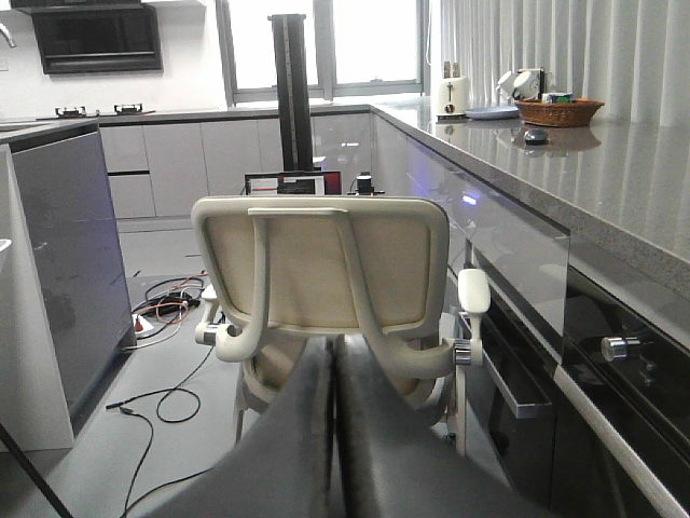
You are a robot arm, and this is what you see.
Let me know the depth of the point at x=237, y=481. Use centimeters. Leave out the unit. 6.6
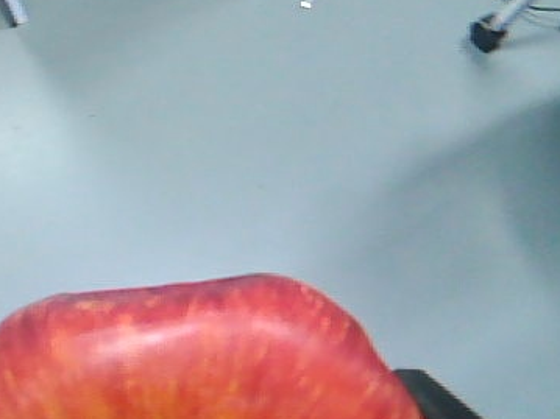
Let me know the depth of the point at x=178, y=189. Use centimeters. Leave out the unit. 127.3
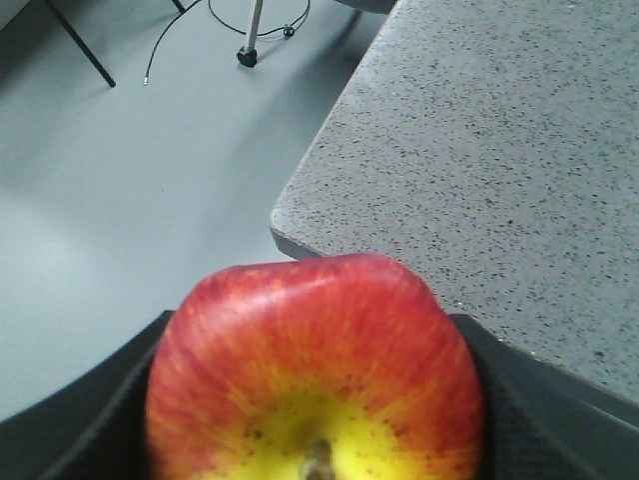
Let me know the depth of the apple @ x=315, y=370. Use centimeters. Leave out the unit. 8.5
